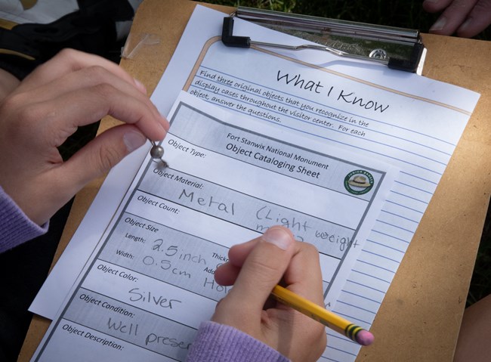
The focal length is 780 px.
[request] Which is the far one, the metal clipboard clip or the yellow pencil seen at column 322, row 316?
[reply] metal clipboard clip
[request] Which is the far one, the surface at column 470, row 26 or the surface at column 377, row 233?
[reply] surface at column 470, row 26
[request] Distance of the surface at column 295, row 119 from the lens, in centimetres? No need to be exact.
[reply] 58
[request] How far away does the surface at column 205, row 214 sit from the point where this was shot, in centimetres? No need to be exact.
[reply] 57
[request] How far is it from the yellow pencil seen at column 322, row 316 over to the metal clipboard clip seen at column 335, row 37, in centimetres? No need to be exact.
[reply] 23
